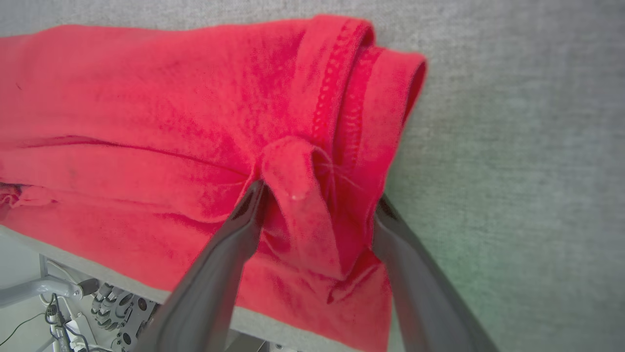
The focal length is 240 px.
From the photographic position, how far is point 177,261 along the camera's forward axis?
143mm

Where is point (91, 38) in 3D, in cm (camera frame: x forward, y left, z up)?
(14.0, 13.5, 8.2)

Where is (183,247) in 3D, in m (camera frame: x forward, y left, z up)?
(0.140, 0.075, -0.044)

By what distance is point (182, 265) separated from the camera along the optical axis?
0.466 feet

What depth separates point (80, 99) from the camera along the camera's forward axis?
14.6 cm

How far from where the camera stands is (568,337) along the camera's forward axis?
0.077 meters

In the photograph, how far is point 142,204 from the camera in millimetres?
144

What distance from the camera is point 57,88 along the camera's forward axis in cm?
15.3

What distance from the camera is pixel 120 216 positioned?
15.5cm

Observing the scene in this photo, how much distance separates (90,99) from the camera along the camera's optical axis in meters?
0.143

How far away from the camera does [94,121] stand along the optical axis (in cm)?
14.3
